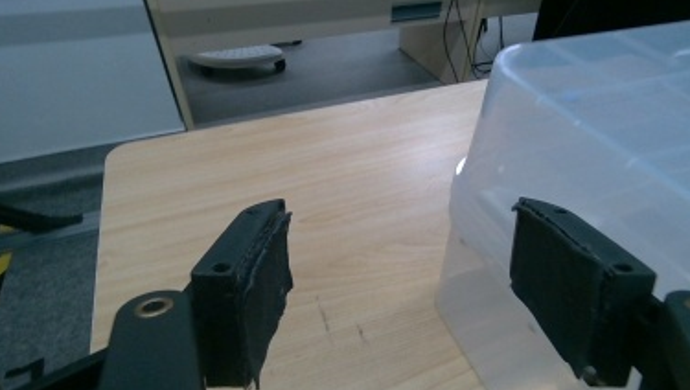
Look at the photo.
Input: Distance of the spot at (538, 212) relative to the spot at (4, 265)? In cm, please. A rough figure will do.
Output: 137 centimetres
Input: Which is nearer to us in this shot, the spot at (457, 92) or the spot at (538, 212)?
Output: The spot at (538, 212)
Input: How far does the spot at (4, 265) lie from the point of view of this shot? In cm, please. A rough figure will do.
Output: 107 centimetres
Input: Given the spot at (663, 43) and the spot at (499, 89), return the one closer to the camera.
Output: The spot at (499, 89)
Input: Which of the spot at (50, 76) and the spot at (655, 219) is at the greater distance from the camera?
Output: The spot at (50, 76)
